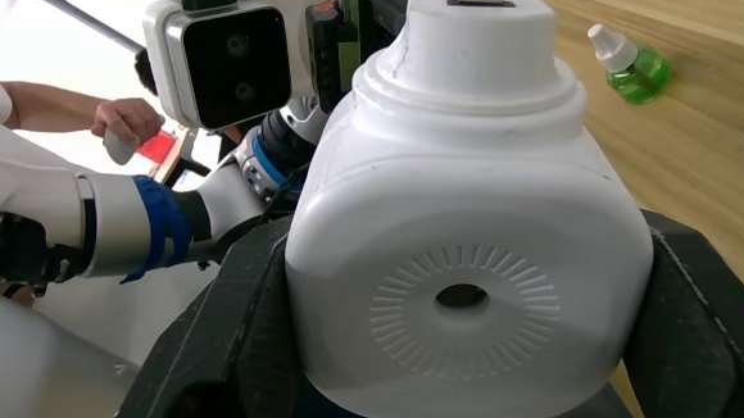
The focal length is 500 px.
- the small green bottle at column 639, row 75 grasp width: 1.4 inches.
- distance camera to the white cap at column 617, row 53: 16.1 inches.
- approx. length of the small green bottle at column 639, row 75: 3.1 inches.
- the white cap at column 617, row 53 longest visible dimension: 1.8 inches.
